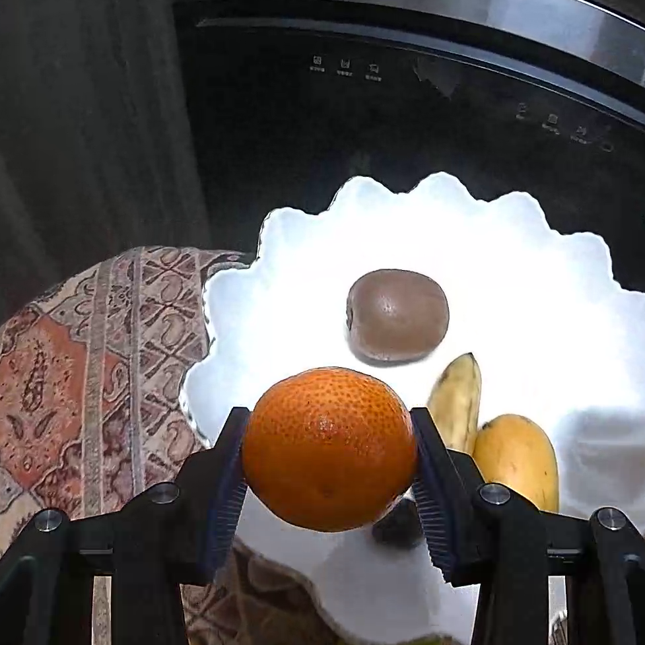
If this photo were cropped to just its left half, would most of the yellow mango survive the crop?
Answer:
no
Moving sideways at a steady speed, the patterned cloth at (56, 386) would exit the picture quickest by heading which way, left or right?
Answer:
left
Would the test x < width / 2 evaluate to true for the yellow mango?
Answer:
no
